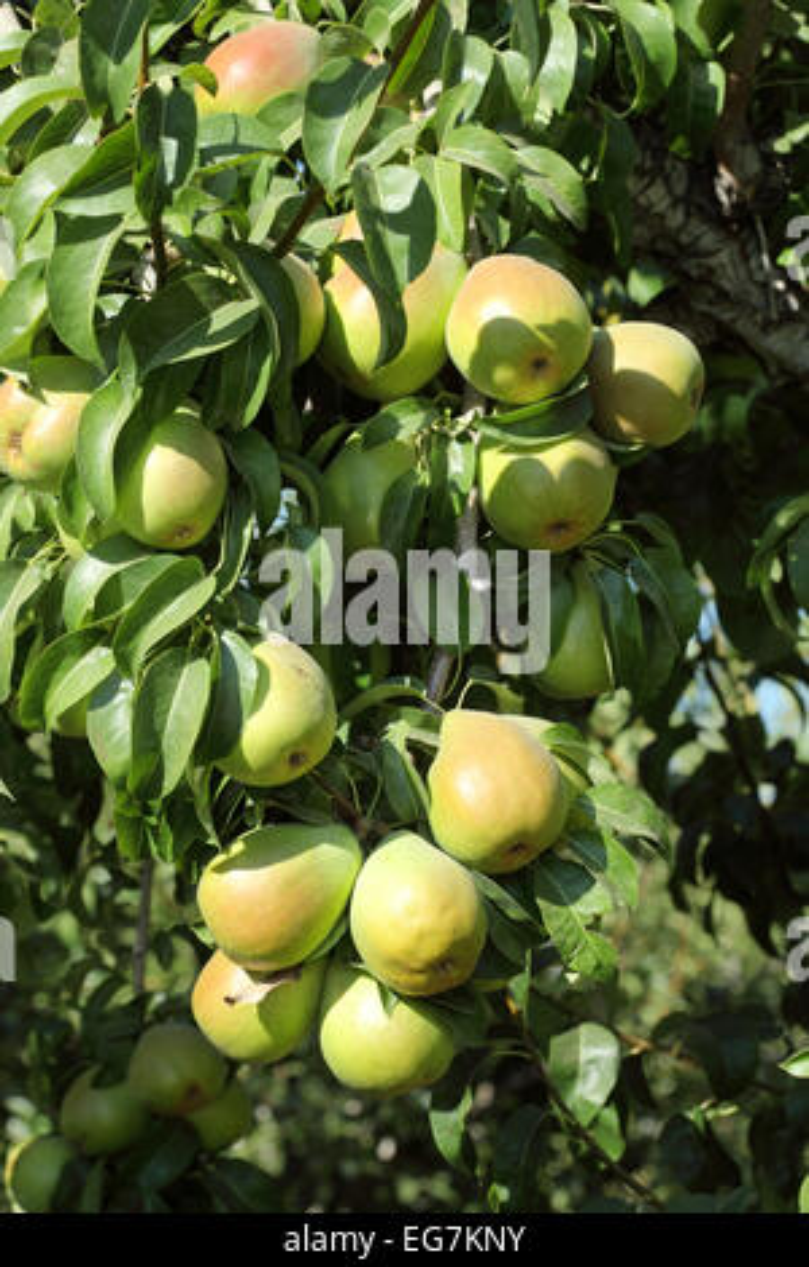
how far away is the green leaf seen at <82, 279> from the camera in this shot
[1] 1.116 metres [2] 3.176 metres [3] 1.882 metres
Answer:
1
For the pear seen at <416, 917>, is its width over 0.04 metres?
[1] No [2] Yes
Answer:
2
the ripe pear seen at <365, 327> how wide
[1] 0.161 metres [2] 0.109 metres [3] 0.073 metres [4] 0.050 metres
Answer:
3
How far away does the pear seen at <416, 917> sit from the point where this was shot?
[1] 2.289 metres [2] 4.706 metres [3] 1.113 metres
Answer:
3
